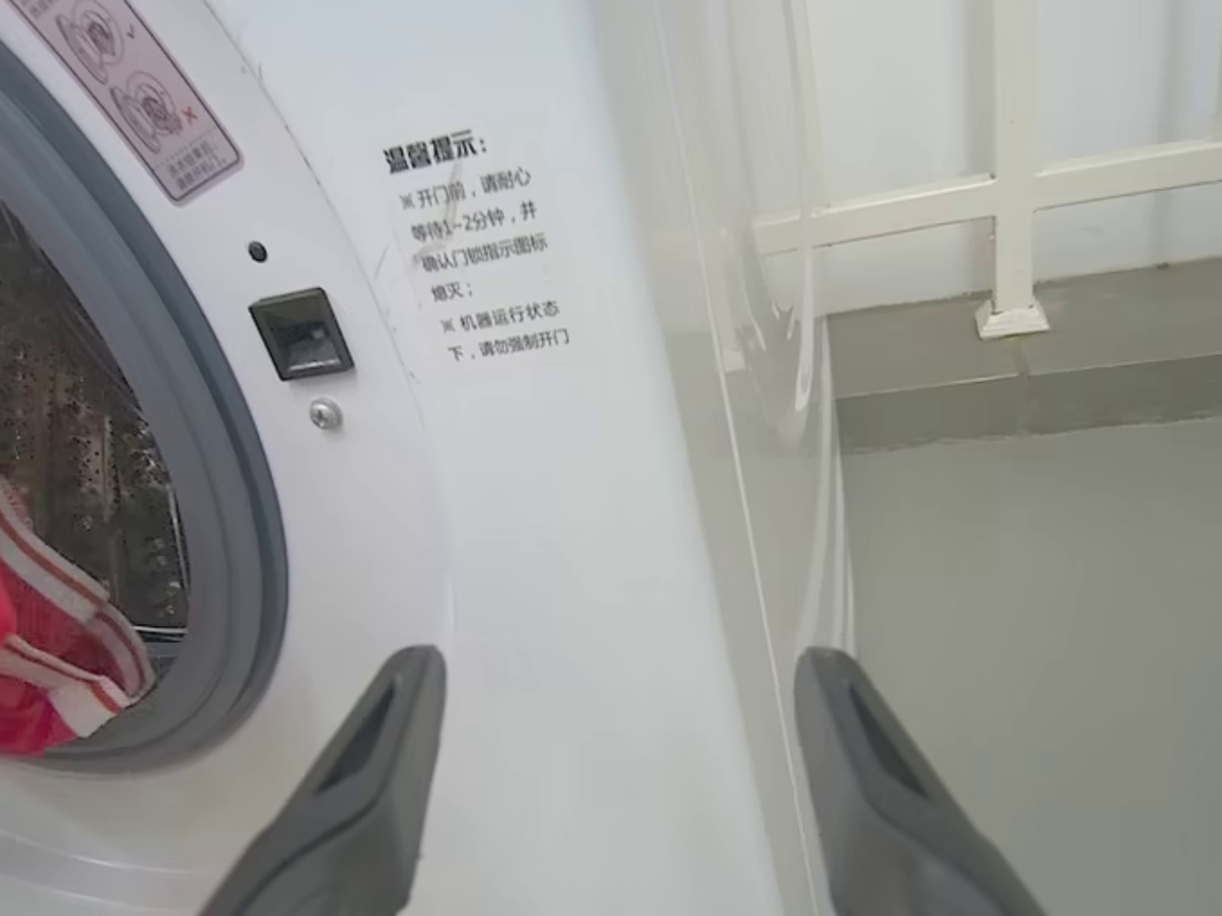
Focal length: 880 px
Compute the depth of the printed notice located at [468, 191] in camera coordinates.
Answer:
The depth is 16.9 cm.
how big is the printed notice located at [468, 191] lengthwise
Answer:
Probably 4.6 cm.
